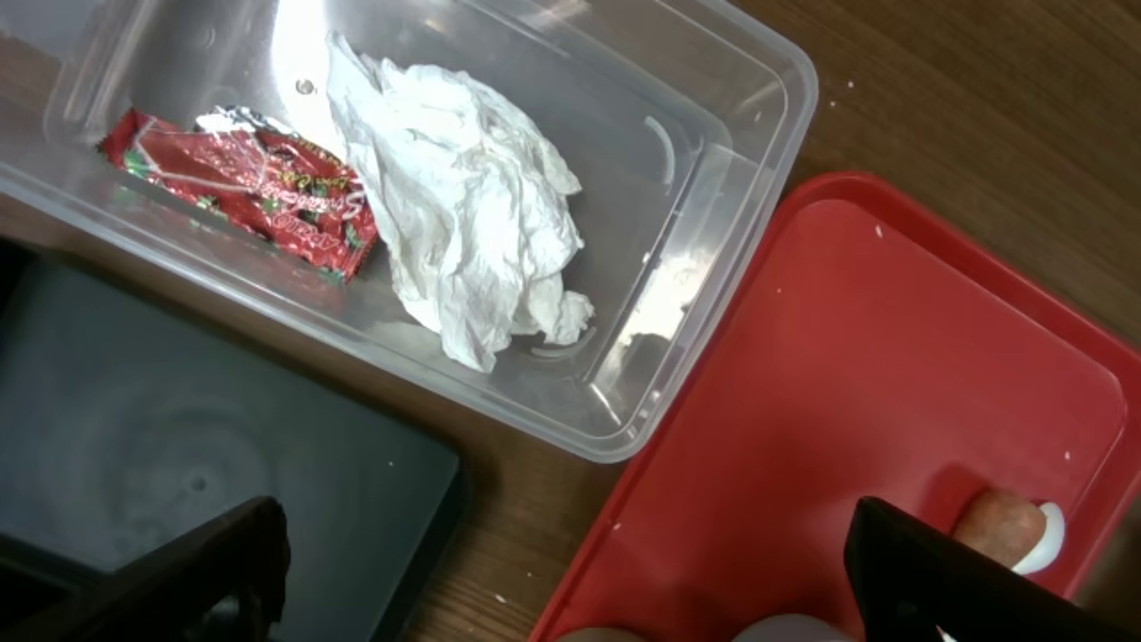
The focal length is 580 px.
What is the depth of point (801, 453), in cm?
35.3
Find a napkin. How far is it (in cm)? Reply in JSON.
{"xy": [464, 197], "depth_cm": 26.4}
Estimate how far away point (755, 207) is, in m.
0.234
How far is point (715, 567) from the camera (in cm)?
35.4
